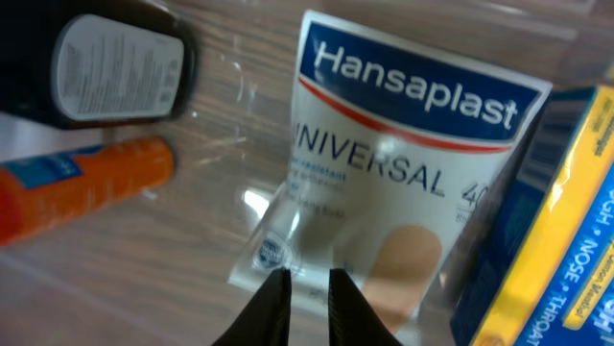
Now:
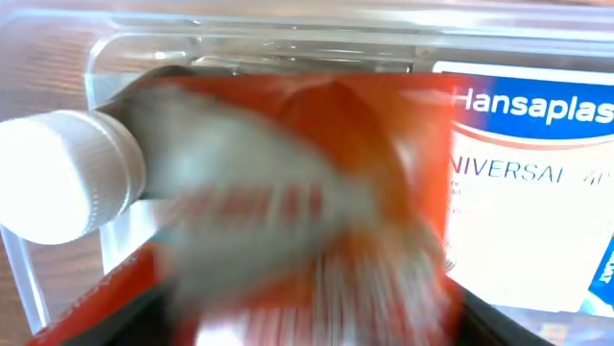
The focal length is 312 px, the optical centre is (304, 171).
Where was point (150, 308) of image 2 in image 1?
on the gripper
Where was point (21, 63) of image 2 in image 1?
out of view
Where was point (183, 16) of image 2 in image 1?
out of view
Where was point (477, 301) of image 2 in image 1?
on the gripper
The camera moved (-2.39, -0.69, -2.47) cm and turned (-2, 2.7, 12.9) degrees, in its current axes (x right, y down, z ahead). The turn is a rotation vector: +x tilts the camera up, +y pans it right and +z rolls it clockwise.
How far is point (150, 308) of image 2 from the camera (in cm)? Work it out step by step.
Match in image 1: it moves with the camera, so can't triangulate
Estimated depth ≈ 6.8 cm
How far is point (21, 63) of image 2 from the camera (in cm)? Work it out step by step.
Match in image 1: out of view, so can't triangulate
Estimated depth ≈ 18.4 cm
